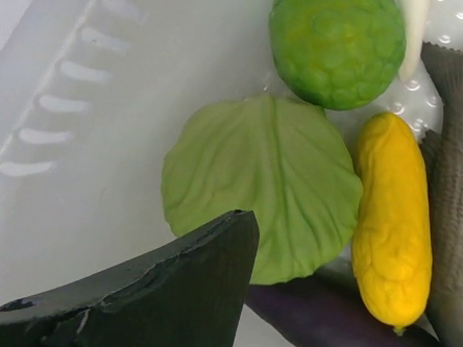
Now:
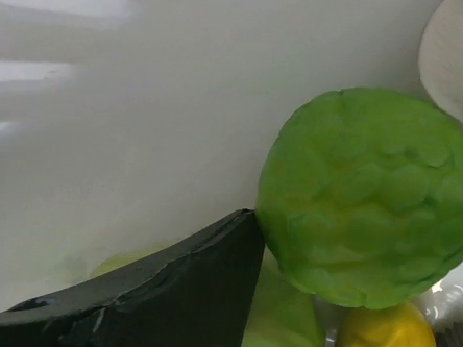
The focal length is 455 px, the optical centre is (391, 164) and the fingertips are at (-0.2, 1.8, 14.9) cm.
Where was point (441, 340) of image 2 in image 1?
[421, 146]
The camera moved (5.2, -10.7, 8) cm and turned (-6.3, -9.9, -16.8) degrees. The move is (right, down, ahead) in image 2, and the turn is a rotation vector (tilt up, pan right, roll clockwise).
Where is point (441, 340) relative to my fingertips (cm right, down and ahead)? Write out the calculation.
Same point in image 1: (421, 146)
Lens distortion: small
With the camera's turn undone = (421, 146) rotated by (6.3, 9.9, 16.8) degrees = (513, 116)
Parallax in y = 116 - 340 = -224 px
Pixels from centre = 116 - 164 = -48 px
Depth = (focal length × move down - pixels from centre × move ahead) / parallax = (455 × (-10.7) - (-48) × 8) / (-224) = (-4868.5 - (-384)) / (-224) = -4484.5 / (-224) = 20.0 cm
Right of the camera = (x - centre x) × depth / focal length = (441 - 391) × 20.0 / 455 = 2.2 cm
Down from the camera = (y - centre y) × depth / focal length = (340 - 164) × 20.0 / 455 = 7.7 cm
From the fingertips = (right, down, depth) - fingertips = (2.2, 7.7, 20.0) - (-0.2, 1.8, 14.9) = (2.4, 5.9, 5.1) cm
Would closing now pinch that exact spot? no
